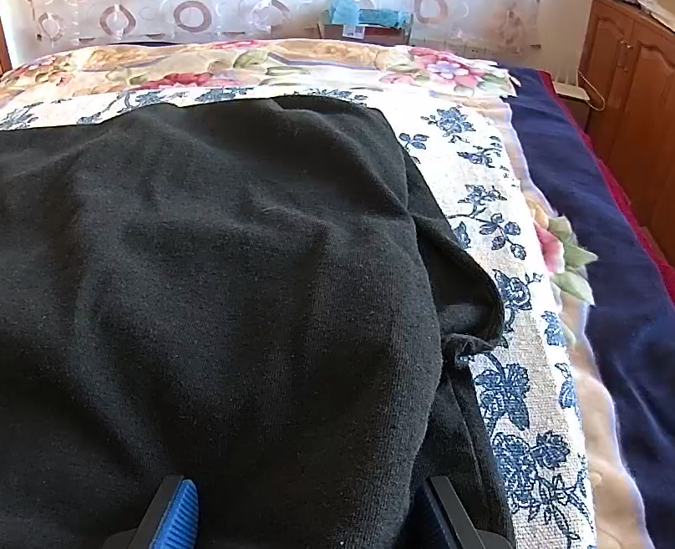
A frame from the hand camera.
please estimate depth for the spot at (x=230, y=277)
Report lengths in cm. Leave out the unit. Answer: 15.8
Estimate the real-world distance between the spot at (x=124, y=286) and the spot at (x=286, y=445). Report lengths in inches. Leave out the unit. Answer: 2.9
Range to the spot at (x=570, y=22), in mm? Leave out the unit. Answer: 1671
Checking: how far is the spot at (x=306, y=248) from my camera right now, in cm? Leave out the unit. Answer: 16.2
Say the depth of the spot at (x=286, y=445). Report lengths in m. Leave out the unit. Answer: 0.122
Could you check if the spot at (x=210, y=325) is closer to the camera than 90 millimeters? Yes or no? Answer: No
